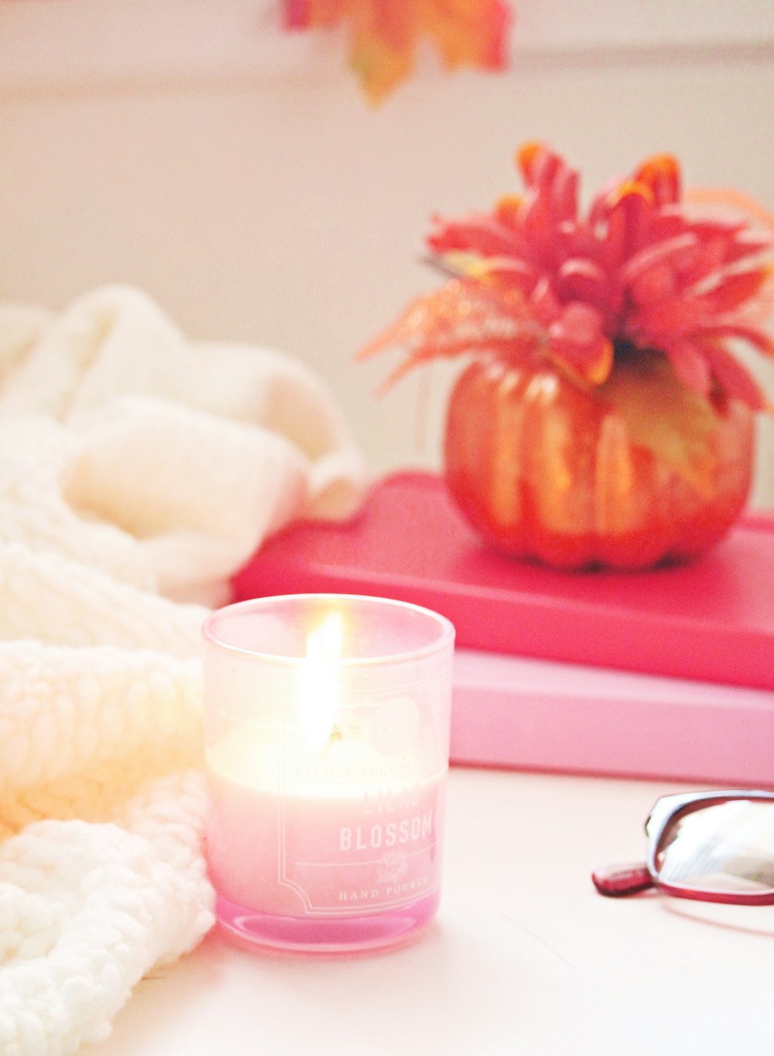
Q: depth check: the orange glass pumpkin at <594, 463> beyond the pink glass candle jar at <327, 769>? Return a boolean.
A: true
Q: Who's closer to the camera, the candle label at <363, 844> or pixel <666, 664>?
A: the candle label at <363, 844>
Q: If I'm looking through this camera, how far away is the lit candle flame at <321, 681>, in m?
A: about 0.480 meters
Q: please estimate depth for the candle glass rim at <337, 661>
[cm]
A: about 47.6 centimeters
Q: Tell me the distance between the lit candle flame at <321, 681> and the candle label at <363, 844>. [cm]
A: about 4.7 centimeters
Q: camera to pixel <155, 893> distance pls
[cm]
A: about 47.6 centimeters
